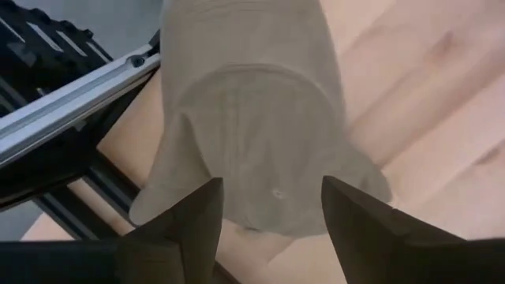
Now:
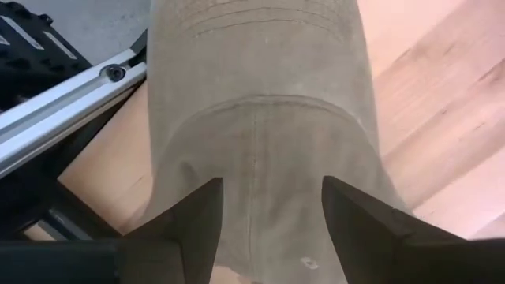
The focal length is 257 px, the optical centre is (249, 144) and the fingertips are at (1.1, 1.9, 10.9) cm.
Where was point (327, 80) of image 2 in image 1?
[287, 53]
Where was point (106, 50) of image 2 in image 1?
[131, 47]
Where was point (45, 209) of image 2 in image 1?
[87, 167]
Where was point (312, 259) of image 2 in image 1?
[280, 190]
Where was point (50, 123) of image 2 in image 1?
[87, 98]
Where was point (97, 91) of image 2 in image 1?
[123, 73]
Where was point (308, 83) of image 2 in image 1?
[271, 55]
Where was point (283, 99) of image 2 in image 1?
[251, 67]
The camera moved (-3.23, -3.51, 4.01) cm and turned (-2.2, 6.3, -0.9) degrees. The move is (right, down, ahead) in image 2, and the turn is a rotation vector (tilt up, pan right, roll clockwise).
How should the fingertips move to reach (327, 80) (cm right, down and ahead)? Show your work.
In image 1: (287, 53)
Lens distortion: small
Without the rotation = (287, 53) rotated by (2.2, -6.3, 0.9) degrees = (260, 43)
Shift in x = 260 - 327 = -67 px
Pixels from centre = 260 - 249 = 11 px
Depth = (focal length · move right - pixels from centre · move ahead) / shift = (257 · (-3.23) - 11 · 4.01) / (-67) = (-830.11 - 44.11) / (-67) = -874.22 / (-67) = 13.0 cm
Right of the camera = (x - centre x) · depth / focal length = (327 - 249) · 13.0 / 257 = 3.9 cm
Down from the camera = (y - centre y) · depth / focal length = (80 - 144) · 13.0 / 257 = -3.2 cm
Offset = (right, down, depth) - fingertips = (3.9, -3.2, 13.0) - (1.1, 1.9, 10.9) = (2.8, -5.1, 2.1) cm
Between the fingers? no
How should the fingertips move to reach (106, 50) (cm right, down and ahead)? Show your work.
In image 1: (131, 47)
Lens distortion: small
Without the rotation = (131, 47) rotated by (2.2, -6.3, 0.9) degrees = (94, 27)
Shift in y = 27 - 50 = -23 px
Pixels from centre = 27 - 144 = -117 px
Depth = (focal length · move down - pixels from centre · move ahead) / shift = (257 · (-3.51) - (-117) · 4.01) / (-23) = (-902.07 - (-469.17)) / (-23) = -432.9 / (-23) = 18.8 cm
Right of the camera = (x - centre x) · depth / focal length = (106 - 249) · 18.8 / 257 = -10.5 cm
Down from the camera = (y - centre y) · depth / focal length = (50 - 144) · 18.8 / 257 = -6.9 cm
Offset = (right, down, depth) - fingertips = (-10.5, -6.9, 18.8) - (1.1, 1.9, 10.9) = (-11.6, -8.8, 7.9) cm
Between the fingers? no
